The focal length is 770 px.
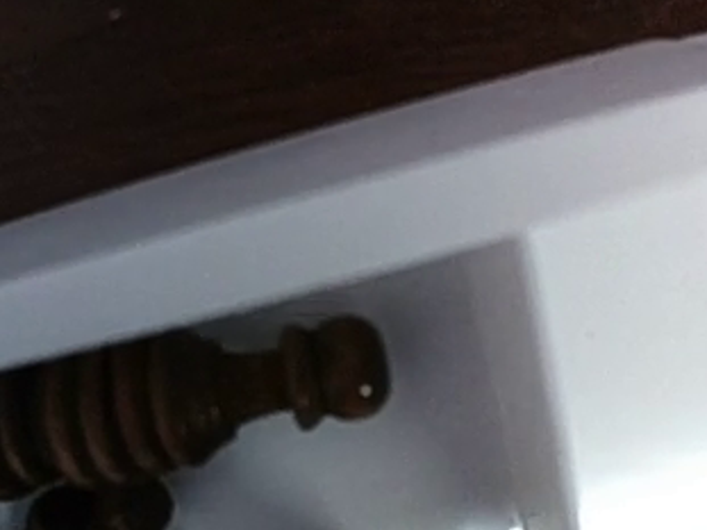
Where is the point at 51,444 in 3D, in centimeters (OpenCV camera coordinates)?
(-3.0, 1.8, 7.2)

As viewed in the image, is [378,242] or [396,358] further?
[396,358]

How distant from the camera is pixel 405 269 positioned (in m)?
0.084

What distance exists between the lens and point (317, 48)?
0.267ft

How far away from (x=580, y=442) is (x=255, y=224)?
2.48 inches

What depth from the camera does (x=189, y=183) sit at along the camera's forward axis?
83 mm

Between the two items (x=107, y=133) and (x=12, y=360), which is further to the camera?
(x=107, y=133)

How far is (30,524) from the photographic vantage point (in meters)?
0.079

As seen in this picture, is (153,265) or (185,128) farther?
(185,128)

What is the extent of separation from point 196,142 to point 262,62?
0.038 ft

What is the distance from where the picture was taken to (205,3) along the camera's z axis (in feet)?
0.261

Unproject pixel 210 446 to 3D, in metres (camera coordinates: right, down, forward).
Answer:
(-0.014, 0.018, 0.075)

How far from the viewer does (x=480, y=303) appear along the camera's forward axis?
0.086 m

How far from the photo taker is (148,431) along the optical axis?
73 mm

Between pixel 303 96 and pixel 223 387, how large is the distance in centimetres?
3.3

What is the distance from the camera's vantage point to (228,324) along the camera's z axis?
8.5 centimetres

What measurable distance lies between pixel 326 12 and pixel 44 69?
0.033m

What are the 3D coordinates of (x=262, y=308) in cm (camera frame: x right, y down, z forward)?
(-1.0, 0.5, 8.5)

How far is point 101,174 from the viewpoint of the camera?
3.31 inches

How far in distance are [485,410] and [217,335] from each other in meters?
0.033
